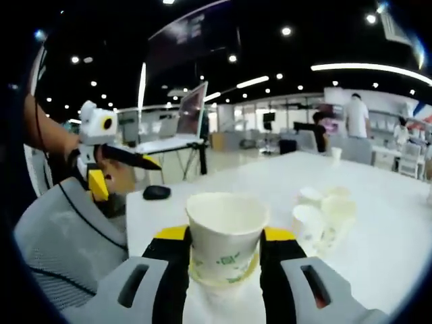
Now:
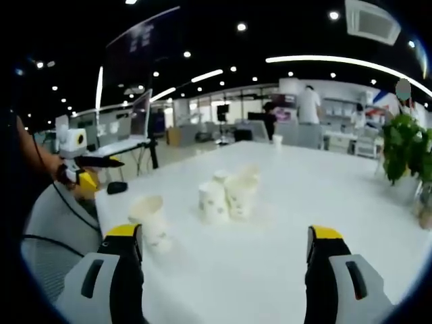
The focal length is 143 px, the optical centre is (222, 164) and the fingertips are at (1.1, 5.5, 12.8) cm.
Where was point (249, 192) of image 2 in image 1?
[347, 222]
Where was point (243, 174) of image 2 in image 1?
[335, 197]
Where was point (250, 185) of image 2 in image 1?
[349, 213]
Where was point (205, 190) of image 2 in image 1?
[301, 219]
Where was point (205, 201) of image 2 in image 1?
[302, 235]
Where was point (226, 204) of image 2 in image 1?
[320, 237]
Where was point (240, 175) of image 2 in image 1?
[332, 198]
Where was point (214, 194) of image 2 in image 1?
[314, 226]
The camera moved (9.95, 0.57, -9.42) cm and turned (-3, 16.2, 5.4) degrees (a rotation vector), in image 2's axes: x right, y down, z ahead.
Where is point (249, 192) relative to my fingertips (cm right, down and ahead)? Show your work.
Same point in image 1: (347, 222)
Lens distortion: too large to triangulate
Estimated depth ~ 29.0 cm
Right of the camera = (x - centre x) * depth / focal length = (249 - 222) * 29.0 / 143 = 5.5 cm
Down from the camera = (y - centre y) * depth / focal length = (192 - 164) * 29.0 / 143 = 5.7 cm
Offset = (right, down, depth) - fingertips = (5.5, 5.7, 29.0) - (1.1, 5.5, 12.8) = (4.4, 0.2, 16.2) cm
Between the fingers? no
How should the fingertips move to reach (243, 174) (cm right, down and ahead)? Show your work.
Same point in image 1: (335, 197)
Lens distortion: too large to triangulate
Estimated depth ~ 36.8 cm
Right of the camera = (x - centre x) * depth / focal length = (243 - 222) * 36.8 / 143 = 5.4 cm
Down from the camera = (y - centre y) * depth / focal length = (174 - 164) * 36.8 / 143 = 2.6 cm
Offset = (right, down, depth) - fingertips = (5.4, 2.6, 36.8) - (1.1, 5.5, 12.8) = (4.3, -2.9, 24.0) cm
Between the fingers? no
